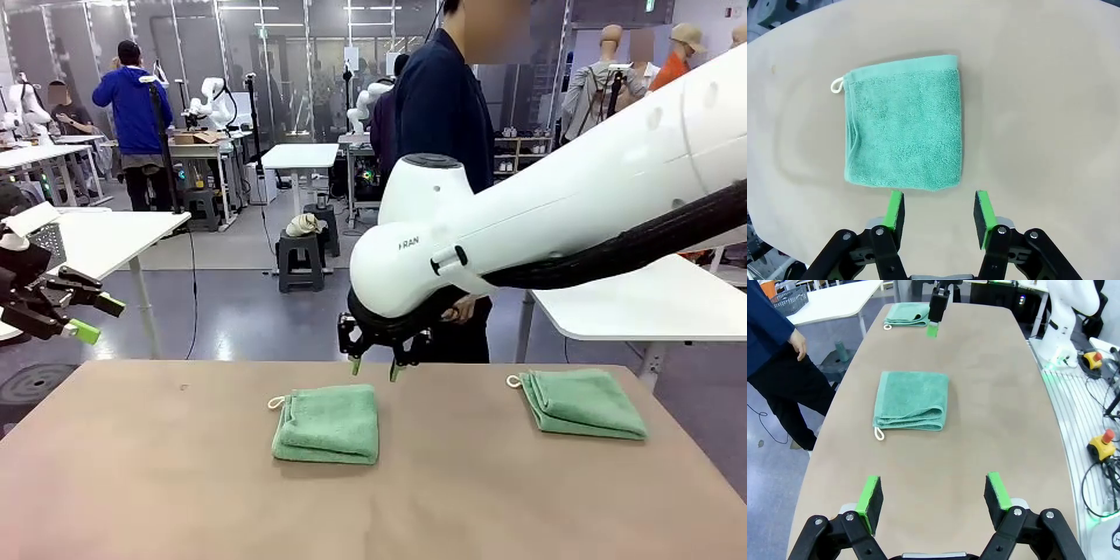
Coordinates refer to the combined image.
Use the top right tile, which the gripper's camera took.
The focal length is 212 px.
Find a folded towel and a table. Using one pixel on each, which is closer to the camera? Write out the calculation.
Folded towel: pixel (902, 138), depth ≈ 30.3 cm
Table: pixel (1038, 106), depth ≈ 26.0 cm
Comparison: 26.0 < 30.3
Closer: table
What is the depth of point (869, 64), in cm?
29.8
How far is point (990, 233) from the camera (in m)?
0.102
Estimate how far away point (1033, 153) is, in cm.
27.4
